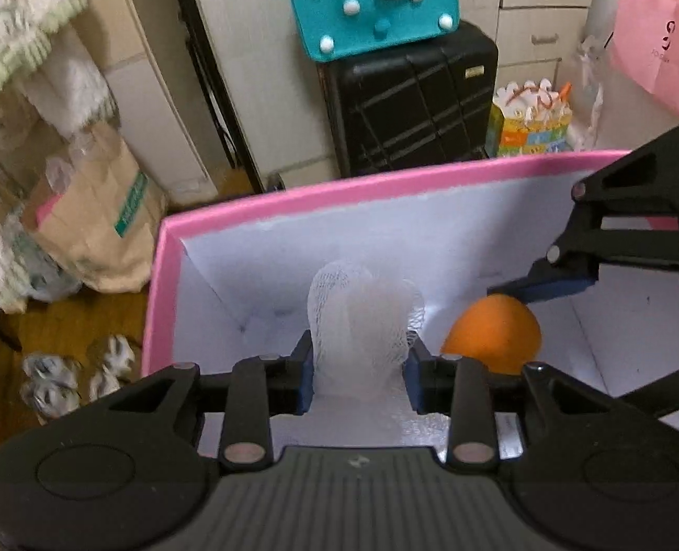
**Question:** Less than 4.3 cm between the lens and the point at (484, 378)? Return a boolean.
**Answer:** false

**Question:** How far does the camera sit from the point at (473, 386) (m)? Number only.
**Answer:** 0.089

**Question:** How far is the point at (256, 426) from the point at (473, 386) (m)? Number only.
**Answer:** 0.052

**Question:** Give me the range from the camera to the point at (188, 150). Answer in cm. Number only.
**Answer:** 101.9

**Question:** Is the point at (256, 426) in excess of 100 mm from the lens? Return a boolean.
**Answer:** false

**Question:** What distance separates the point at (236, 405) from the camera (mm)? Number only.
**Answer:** 83

